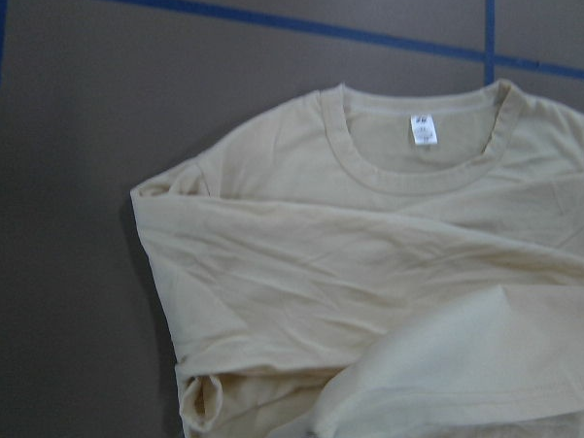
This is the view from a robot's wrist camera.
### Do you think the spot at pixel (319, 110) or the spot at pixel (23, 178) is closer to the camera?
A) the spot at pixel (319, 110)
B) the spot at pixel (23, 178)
B)

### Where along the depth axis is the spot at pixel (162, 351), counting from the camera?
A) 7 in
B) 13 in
B)

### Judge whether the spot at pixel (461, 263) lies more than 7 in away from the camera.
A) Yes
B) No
A)

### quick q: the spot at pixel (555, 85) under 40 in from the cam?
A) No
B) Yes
B)

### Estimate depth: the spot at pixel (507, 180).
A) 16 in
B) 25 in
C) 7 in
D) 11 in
A)

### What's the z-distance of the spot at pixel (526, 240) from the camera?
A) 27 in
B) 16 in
B)

